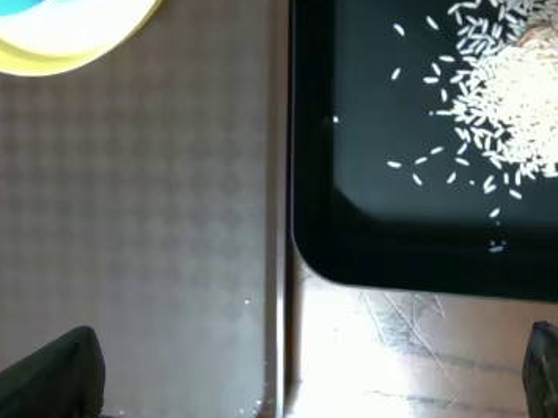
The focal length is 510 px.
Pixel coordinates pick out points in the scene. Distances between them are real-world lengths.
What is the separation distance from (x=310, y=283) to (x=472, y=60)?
0.449ft

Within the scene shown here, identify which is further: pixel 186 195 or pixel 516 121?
pixel 186 195

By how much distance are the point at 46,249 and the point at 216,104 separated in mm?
143

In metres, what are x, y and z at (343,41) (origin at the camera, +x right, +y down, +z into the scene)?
(0.031, -0.081, 0.243)

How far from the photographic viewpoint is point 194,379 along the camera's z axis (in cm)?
30.0

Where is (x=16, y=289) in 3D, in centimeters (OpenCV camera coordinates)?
(-16.4, 5.0, 32.9)

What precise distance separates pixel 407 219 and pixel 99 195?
17.5 centimetres

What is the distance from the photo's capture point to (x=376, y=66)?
0.788ft

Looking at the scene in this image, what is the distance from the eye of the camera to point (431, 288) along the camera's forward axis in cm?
21.7

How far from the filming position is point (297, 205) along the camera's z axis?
244 mm

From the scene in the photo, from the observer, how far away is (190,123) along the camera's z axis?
0.275m

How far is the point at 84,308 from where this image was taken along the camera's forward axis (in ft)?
1.037

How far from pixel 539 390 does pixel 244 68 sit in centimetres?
21.0

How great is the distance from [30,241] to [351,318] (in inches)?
7.88

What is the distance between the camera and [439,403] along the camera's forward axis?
0.262m

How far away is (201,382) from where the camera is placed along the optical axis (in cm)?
29.9

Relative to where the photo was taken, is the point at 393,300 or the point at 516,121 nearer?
the point at 516,121

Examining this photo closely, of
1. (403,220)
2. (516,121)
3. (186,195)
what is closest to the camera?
(516,121)

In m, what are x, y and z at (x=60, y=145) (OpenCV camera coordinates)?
(-0.127, -0.037, 0.302)

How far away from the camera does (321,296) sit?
0.889 feet

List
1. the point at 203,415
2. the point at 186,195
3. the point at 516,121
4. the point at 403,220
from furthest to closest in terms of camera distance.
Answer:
the point at 203,415 > the point at 186,195 > the point at 403,220 > the point at 516,121

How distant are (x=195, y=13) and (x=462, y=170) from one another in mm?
157

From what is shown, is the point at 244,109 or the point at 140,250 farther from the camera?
the point at 140,250
